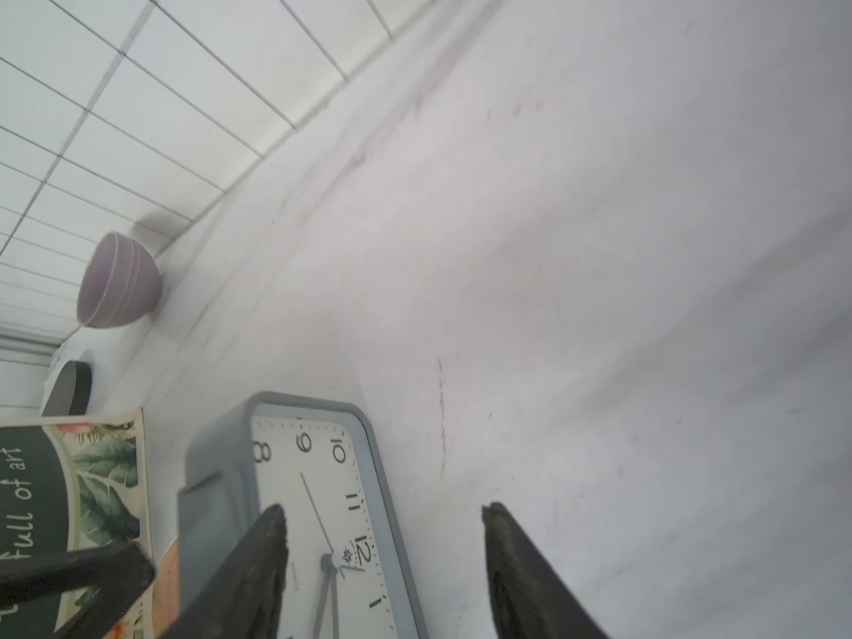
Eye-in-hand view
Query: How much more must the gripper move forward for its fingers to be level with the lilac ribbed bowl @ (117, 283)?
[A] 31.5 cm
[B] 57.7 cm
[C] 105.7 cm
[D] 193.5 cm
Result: A
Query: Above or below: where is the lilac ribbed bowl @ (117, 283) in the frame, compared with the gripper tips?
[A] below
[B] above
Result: B
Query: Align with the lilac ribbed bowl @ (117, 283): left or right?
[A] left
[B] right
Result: A
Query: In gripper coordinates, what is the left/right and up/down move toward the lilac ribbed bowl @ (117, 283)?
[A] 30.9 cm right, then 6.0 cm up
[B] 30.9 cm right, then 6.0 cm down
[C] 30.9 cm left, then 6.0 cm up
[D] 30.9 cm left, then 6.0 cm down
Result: D
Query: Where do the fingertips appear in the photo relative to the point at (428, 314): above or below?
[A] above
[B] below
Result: B
